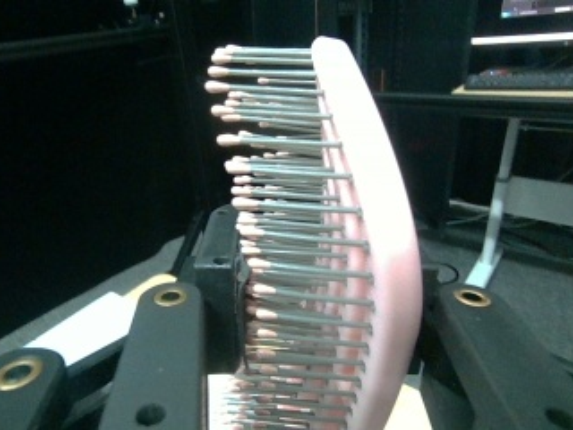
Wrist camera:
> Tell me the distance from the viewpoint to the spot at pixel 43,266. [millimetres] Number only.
1194
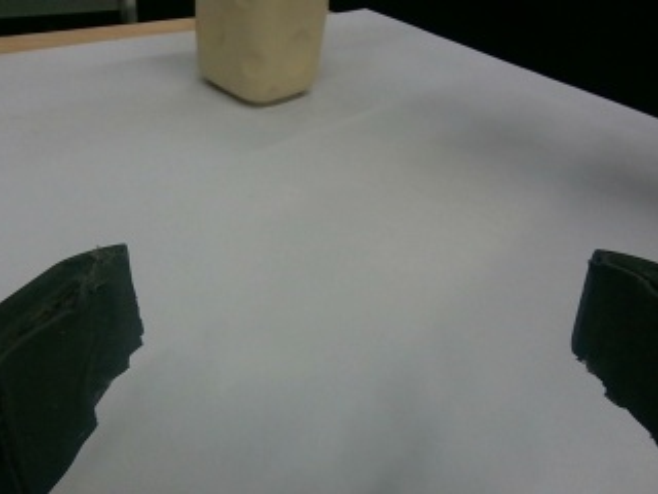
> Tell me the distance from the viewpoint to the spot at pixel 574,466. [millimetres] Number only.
173
